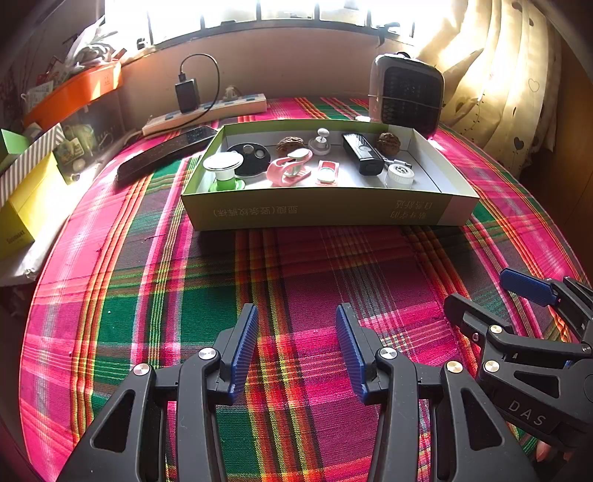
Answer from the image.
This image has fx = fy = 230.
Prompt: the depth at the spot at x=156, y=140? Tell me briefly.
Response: Looking through the camera, the spot at x=156, y=140 is about 32.8 centimeters away.

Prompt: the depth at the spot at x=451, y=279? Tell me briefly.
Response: Looking through the camera, the spot at x=451, y=279 is about 14.0 centimeters away.

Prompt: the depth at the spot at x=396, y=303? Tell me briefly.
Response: Looking through the camera, the spot at x=396, y=303 is about 13.0 centimeters away.

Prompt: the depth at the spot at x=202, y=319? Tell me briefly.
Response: Looking through the camera, the spot at x=202, y=319 is about 12.5 centimeters away.

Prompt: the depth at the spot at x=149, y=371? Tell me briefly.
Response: Looking through the camera, the spot at x=149, y=371 is about 6.1 centimeters away.

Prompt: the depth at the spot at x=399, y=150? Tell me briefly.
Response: Looking through the camera, the spot at x=399, y=150 is about 26.0 centimeters away.

